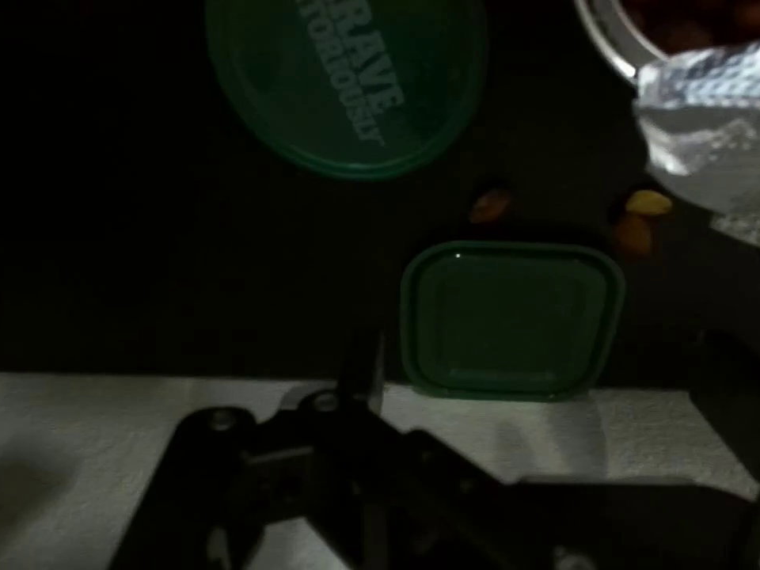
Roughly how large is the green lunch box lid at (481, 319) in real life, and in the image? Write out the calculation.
Physical size ≈ 9.2 cm
Opposite edges: (400, 317), (616, 324)
Apparent size = √((616 − 400)² + (324 − 317)²) = 216 px
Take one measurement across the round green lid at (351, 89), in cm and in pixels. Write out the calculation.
Physical size ≈ 8.3 cm
Opposite edges: (223, 89), (480, 89)
Apparent size = 480 − 223 = 257 px
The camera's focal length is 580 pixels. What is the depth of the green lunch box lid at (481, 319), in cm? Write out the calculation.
Depth = focal length × physical size / apparent size = 580 × 9.2 / 216 = 24.7 cm
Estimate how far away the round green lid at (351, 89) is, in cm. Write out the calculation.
Depth = focal length × physical size / apparent size = 580 × 8.3 / 257 = 18.7 cm
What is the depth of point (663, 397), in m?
0.279
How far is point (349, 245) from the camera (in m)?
0.232
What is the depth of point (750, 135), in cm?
12.2
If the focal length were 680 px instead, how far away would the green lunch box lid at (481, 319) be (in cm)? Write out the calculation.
Depth = focal length × physical size / apparent size = 680 × 9.2 / 216 = 29.0 cm
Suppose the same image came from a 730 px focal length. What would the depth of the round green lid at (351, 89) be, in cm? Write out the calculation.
Depth = focal length × physical size / apparent size = 730 × 8.3 / 257 = 23.6 cm
